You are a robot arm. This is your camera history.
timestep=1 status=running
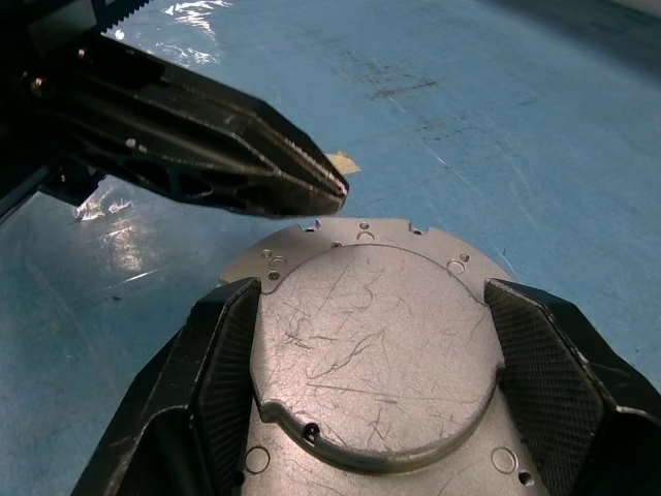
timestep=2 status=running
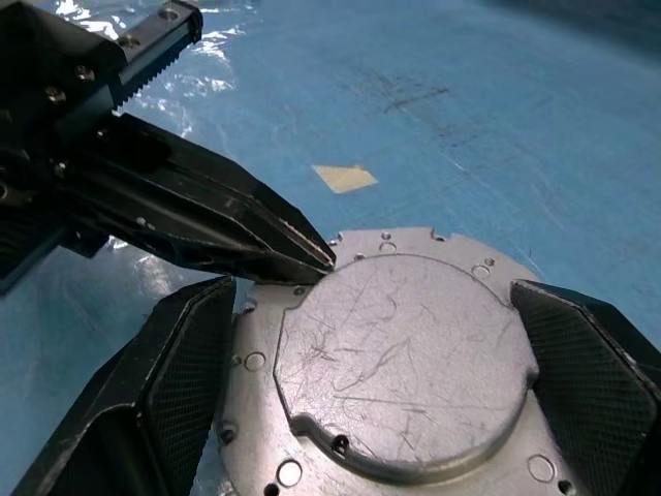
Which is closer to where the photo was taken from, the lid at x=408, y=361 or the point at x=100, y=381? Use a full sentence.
Out of the lid at x=408, y=361 and the point at x=100, y=381, closest to the camera is the point at x=100, y=381.

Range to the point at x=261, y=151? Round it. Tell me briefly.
The point at x=261, y=151 is at a depth of 9 in.

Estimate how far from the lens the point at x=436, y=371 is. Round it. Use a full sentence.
The camera sees the point at x=436, y=371 at a depth of 3 in.

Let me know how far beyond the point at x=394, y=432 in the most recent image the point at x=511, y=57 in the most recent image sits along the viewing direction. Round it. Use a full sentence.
How much farther the point at x=511, y=57 in the most recent image is than the point at x=394, y=432 in the most recent image from the camera: 9 in.

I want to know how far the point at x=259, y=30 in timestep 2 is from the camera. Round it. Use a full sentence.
Measured from the camera, the point at x=259, y=30 in timestep 2 is 14 in away.

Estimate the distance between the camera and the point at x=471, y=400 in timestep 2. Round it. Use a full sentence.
The distance between the lens and the point at x=471, y=400 in timestep 2 is 3 in.

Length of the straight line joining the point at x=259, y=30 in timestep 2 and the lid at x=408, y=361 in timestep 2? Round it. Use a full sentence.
A straight line from the point at x=259, y=30 in timestep 2 to the lid at x=408, y=361 in timestep 2 would be 14 in long.

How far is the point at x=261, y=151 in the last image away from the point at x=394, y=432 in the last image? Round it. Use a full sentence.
The direct distance between the point at x=261, y=151 in the last image and the point at x=394, y=432 in the last image works out to 7 in.

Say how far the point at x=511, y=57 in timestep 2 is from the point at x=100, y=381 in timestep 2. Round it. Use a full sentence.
The actual distance between the point at x=511, y=57 in timestep 2 and the point at x=100, y=381 in timestep 2 is close to 14 in.

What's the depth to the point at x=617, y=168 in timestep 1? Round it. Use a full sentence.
In camera coordinates, the point at x=617, y=168 in timestep 1 has a depth of 9 in.

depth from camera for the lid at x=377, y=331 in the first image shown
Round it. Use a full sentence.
The camera's distance to the lid at x=377, y=331 in the first image shown comes out to 4 in.

